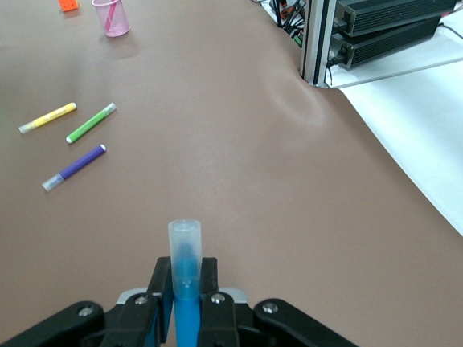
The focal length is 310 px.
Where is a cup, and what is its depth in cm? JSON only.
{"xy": [110, 7], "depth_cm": 88.9}
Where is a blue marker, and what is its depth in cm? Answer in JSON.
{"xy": [183, 231], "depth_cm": 14.5}
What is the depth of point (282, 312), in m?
0.106
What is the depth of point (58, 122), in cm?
69.9
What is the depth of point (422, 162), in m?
0.496
